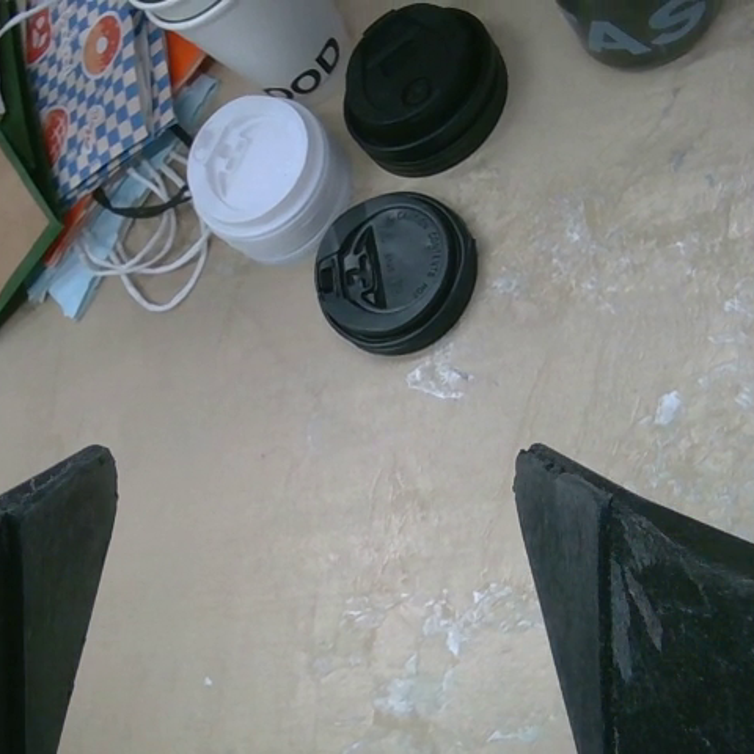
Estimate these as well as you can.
Prompt: Along the approach axis only, how far from the fingertips to the black-lidded cup seen at column 635, row 32? In meters, please. Just the number.
Response: 0.224

Prompt: gripper pushed 0.15 metres where it points... still short of the black lid seen at column 395, row 267? Write 1 for yes and 0 for no.
Response: 1

Prompt: The white-lidded cup seen at column 269, row 165, left of the hand or right of it?
Response: left

Prompt: Relative to the hand, does the black lid seen at column 395, row 267 fall on the left or right?
Response: right

Prompt: Left/right offset of the black-lidded cup seen at column 635, row 32 with respect to the end effector? In meters, please. Just the number. Use signs: + is right.
Response: 0.138

Prompt: Estimate how much forward motion is left before the fingertips draw level with the white-lidded cup seen at column 269, row 165. In meters, please. Just the number.
Response: 0.258

